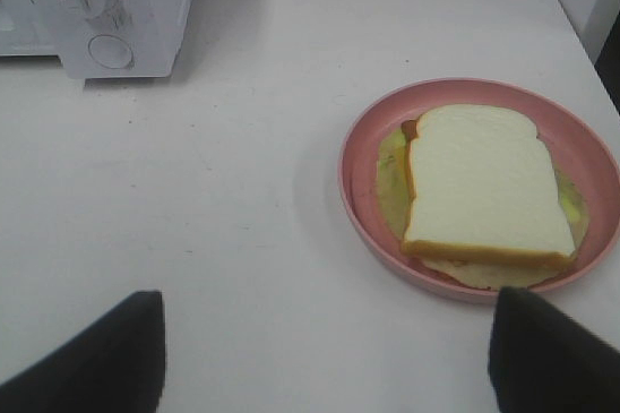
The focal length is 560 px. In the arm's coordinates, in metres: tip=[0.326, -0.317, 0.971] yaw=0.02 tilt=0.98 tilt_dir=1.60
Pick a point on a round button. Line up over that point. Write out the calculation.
Round button: pixel (110, 51)
Going straight down, the gripper lands: below the picture
Gap right in the picture ≈ -0.181 m
Gap up in the picture ≈ 0.335 m
Picture right, in the arm's axes = (cos(yaw), sin(yaw)) = (cos(0.02), sin(0.02)) = (1.000, 0.020)
Picture up, in the arm's axes = (-sin(yaw), cos(yaw)) = (-0.020, 1.000)
Move = gap right × picture right + gap up × picture up = -0.181 × (1.000, 0.020) + 0.335 × (-0.020, 1.000) = (-0.188, 0.331) m
New position = tip + move = (0.326, -0.317) + (-0.188, 0.331) = (0.138, 0.014) m
Distance to move = √((-0.188)² + 0.331²) = 0.381 m
Lined up before the move (within 0.02 m)? 0.381 ≥ 0.02, so no
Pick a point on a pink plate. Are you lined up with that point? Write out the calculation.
Pink plate: pixel (578, 151)
Going straight down, the gripper lands: below the picture
Gap right in the picture ≈ 0.204 m
Gap up in the picture ≈ 0.234 m
Picture right, in the arm's axes = (cos(yaw), sin(yaw)) = (cos(0.02), sin(0.02)) = (1.000, 0.020)
Picture up, in the arm's axes = (-sin(yaw), cos(yaw)) = (-0.020, 1.000)
Move = gap right × picture right + gap up × picture up = 0.204 × (1.000, 0.020) + 0.234 × (-0.020, 1.000) = (0.199, 0.238) m
New position = tip + move = (0.326, -0.317) + (0.199, 0.238) = (0.525, -0.079) m
Distance to move = √(0.199² + 0.238²) = 0.310 m
Lined up (within 0.02 m)? 0.310 ≥ 0.02, so no
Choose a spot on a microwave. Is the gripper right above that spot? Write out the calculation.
Microwave: pixel (93, 0)
Going straight down, the gripper lands: below the picture
Gap right in the picture ≈ -0.174 m
Gap up in the picture ≈ 0.323 m
Picture right, in the arm's axes = (cos(yaw), sin(yaw)) = (cos(0.02), sin(0.02)) = (1.000, 0.020)
Picture up, in the arm's axes = (-sin(yaw), cos(yaw)) = (-0.020, 1.000)
Move = gap right × picture right + gap up × picture up = -0.174 × (1.000, 0.020) + 0.323 × (-0.020, 1.000) = (-0.180, 0.320) m
New position = tip + move = (0.326, -0.317) + (-0.180, 0.320) = (0.146, 0.003) m
Distance to move = √((-0.180)² + 0.320²) = 0.367 m
Lined up (within 0.02 m)? 0.367 ≥ 0.02, so no
